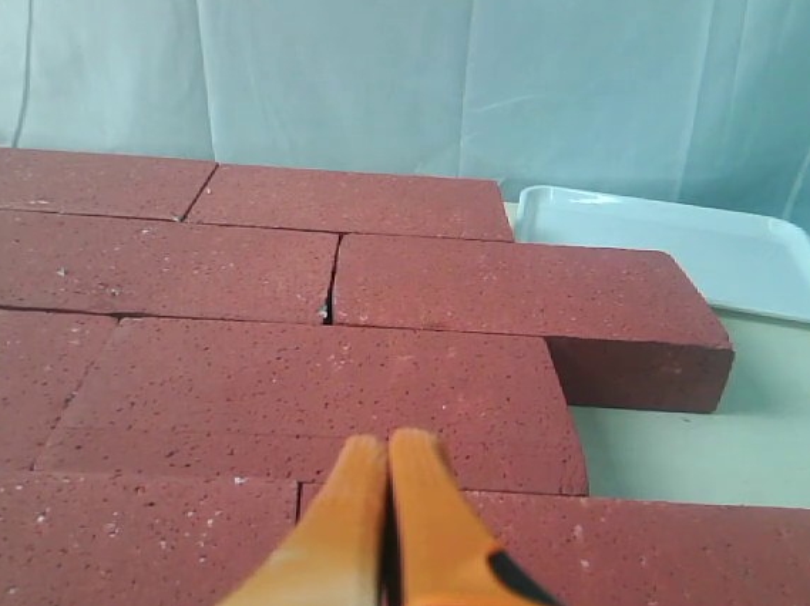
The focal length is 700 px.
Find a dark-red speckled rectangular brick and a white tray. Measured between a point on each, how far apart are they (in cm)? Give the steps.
Dark-red speckled rectangular brick: pixel (192, 397), depth ≈ 33.6 cm
White tray: pixel (749, 262), depth ≈ 61.5 cm
Gap across the image ≈ 41.2 cm
Depth gap = 61.5 - 33.6 = 27.9 cm
Total distance = √(gap across the image² + depth gap²) = √(41.2² + 27.9²) = 49.8 cm
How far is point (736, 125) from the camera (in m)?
0.684
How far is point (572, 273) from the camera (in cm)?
46.6
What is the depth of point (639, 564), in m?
0.271
